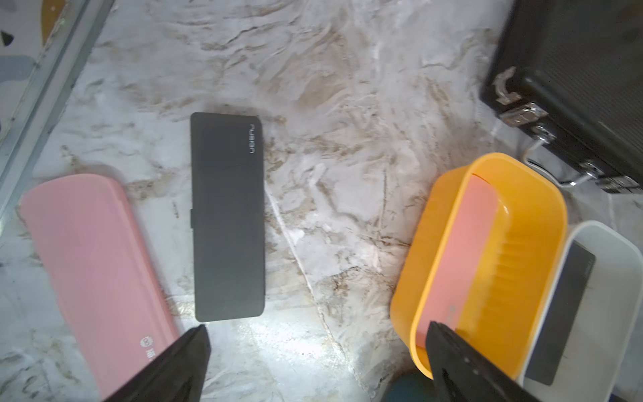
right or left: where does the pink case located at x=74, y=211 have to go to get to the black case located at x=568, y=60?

Right

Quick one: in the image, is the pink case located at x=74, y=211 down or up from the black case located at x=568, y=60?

Down

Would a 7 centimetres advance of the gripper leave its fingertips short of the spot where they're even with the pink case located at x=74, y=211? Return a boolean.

True

